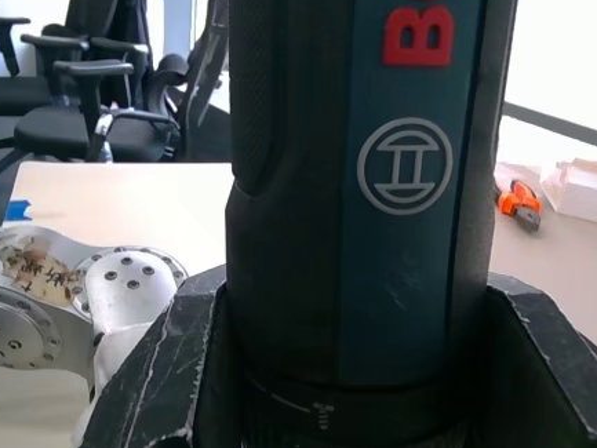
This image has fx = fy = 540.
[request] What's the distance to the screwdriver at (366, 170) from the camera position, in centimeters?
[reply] Depth: 6.1 centimeters.
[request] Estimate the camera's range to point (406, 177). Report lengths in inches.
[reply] Around 2.5 inches.
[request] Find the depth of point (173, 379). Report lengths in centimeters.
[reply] Close to 6.3 centimeters.
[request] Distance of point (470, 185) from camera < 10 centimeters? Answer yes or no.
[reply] Yes
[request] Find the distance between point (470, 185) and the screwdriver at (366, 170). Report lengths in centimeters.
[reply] roughly 1.4 centimeters
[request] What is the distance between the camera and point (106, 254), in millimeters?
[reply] Depth: 272 millimeters.
